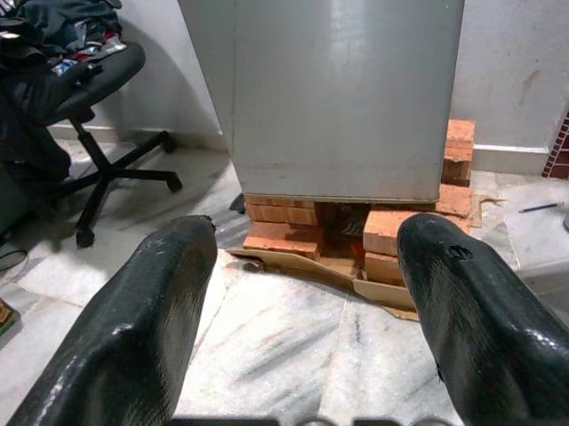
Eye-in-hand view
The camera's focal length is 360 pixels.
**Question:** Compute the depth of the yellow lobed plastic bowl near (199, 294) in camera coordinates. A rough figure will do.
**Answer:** I don't see any yellow lobed plastic bowl in this image.

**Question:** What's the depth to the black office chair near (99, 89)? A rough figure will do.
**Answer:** I'd say 1020 mm.

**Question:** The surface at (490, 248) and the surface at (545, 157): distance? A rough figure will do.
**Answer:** About 1170 mm apart.

